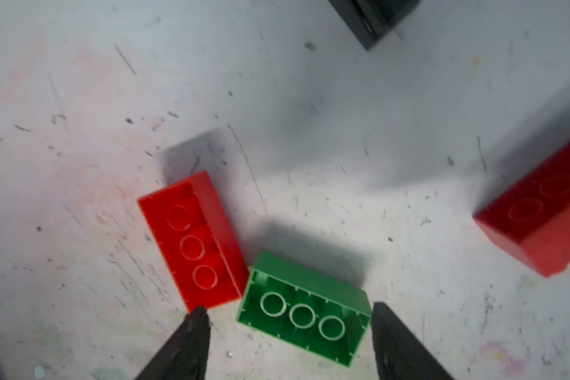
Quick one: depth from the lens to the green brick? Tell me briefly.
It's 12.6 cm away.
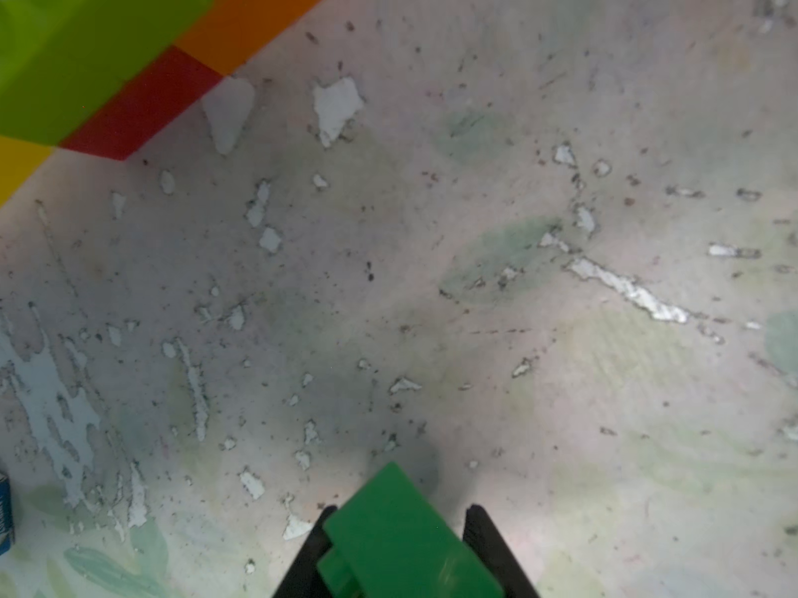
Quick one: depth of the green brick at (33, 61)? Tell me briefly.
It's 6.8 cm away.
